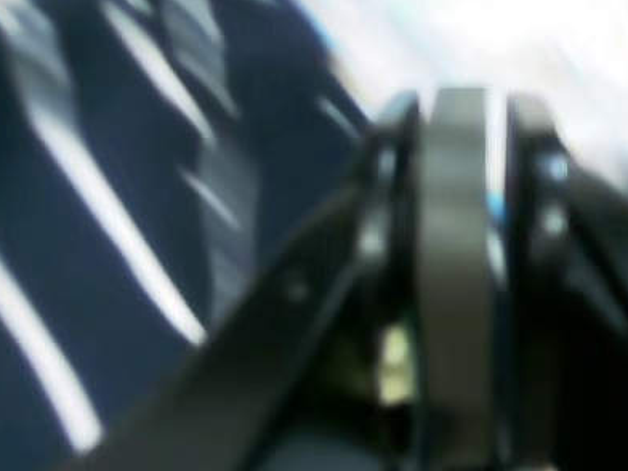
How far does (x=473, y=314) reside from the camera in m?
0.09

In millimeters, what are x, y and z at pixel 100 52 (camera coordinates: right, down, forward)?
(-56, -50, 252)

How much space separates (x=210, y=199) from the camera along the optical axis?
0.795 ft

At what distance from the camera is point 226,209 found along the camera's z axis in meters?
0.24

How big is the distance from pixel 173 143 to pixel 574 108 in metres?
0.12

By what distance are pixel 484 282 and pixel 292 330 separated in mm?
24

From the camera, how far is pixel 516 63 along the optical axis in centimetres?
25.8

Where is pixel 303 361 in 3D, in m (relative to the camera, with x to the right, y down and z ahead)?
(0.000, 0.011, 0.077)

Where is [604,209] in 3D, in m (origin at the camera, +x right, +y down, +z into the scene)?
(0.031, -0.003, 0.090)

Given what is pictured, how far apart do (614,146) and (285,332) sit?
0.658ft

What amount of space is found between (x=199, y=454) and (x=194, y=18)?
205mm

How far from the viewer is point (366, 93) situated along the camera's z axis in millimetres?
252

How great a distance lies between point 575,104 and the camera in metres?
0.26

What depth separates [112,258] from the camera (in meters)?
0.24

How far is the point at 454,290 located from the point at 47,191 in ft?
0.56

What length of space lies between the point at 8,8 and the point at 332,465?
0.682ft

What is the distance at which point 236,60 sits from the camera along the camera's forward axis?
253 millimetres

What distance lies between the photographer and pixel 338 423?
84 millimetres
